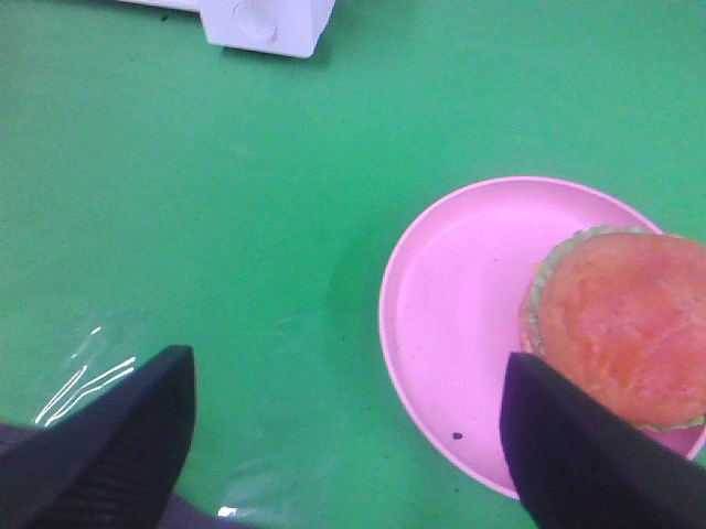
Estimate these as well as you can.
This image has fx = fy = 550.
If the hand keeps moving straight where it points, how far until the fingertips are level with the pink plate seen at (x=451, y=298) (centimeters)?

roughly 23.9 cm

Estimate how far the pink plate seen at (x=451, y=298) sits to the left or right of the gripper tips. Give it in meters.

0.072 m to the right

